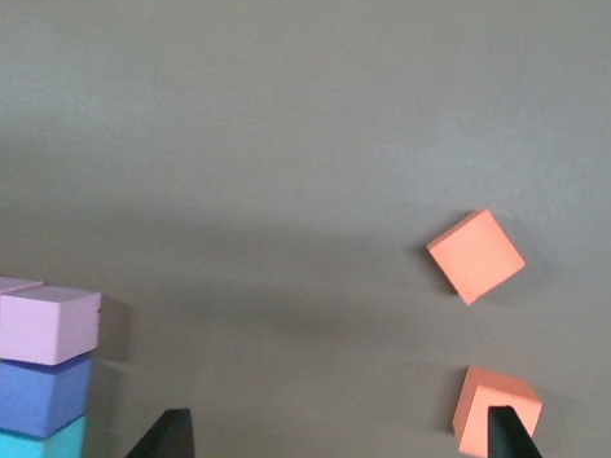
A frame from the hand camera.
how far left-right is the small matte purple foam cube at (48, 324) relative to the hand Looks like 28.7cm to the left.
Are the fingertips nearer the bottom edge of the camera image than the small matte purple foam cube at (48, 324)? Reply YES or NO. YES.
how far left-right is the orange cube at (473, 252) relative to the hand Looks like 10.0cm to the right.
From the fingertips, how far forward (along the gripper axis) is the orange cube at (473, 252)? Roughly 27.5cm.
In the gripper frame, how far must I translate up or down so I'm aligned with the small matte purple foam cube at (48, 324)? The gripper should go 5.9cm down.
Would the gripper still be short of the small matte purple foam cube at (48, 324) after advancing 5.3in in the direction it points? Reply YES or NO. YES
